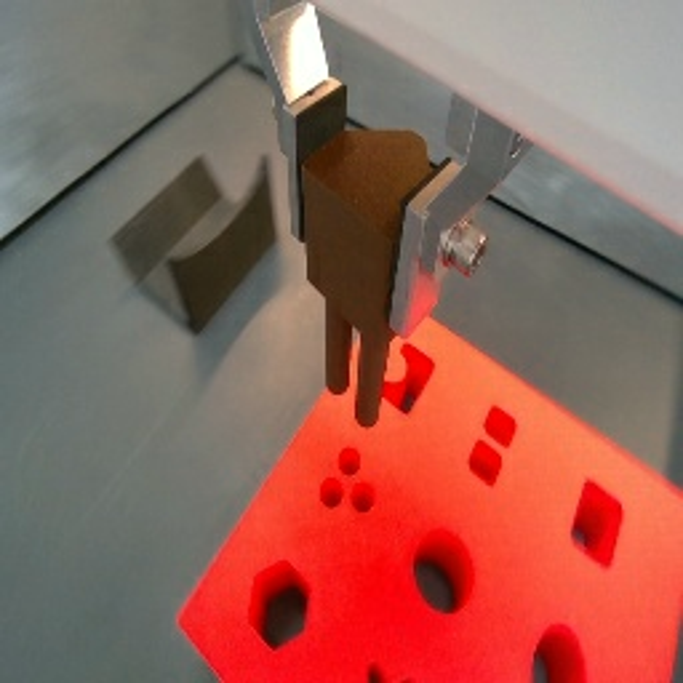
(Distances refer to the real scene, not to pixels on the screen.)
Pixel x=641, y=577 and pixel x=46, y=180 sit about 59.3 cm from each other.
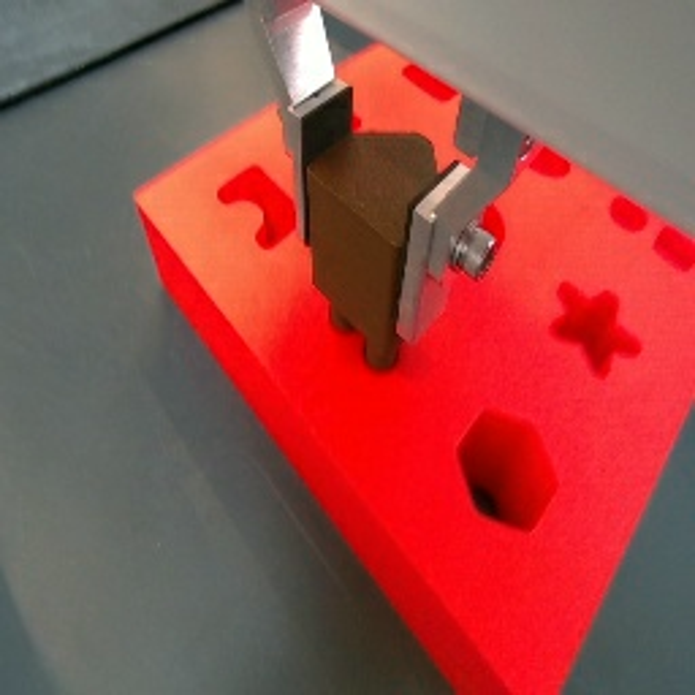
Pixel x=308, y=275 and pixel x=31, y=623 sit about 15.2 cm from each other.
